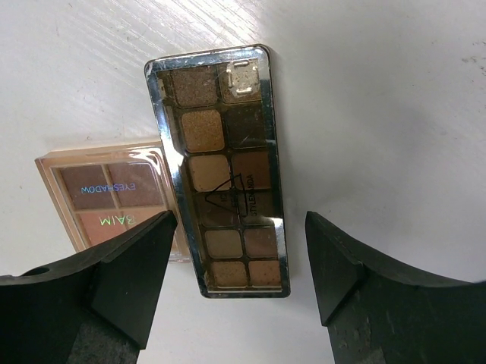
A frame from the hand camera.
**Question:** How wide is the palette at (211, 96), so I know how far to open the claw? Round it. Use a full sentence.
**Answer:** The estimated width of the palette at (211, 96) is 5 centimetres.

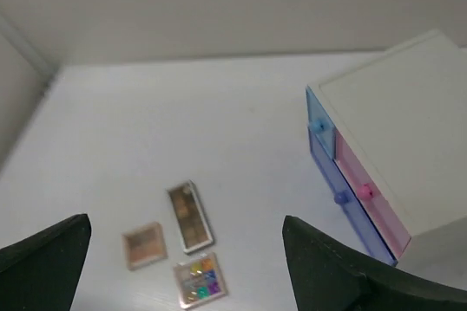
**Question:** How wide is the multicoloured palette at (199, 277), so I know how far to open the claw? Round it. Use a full sentence.
**Answer:** The estimated width of the multicoloured palette at (199, 277) is 7 centimetres.

